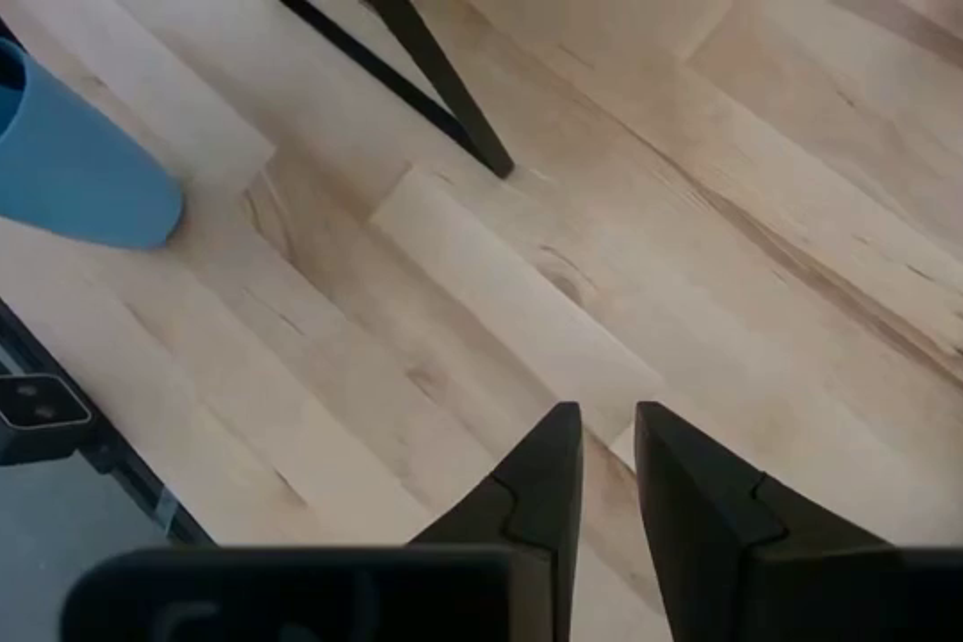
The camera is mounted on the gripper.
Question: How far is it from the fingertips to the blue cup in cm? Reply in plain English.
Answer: It's 32.1 centimetres.

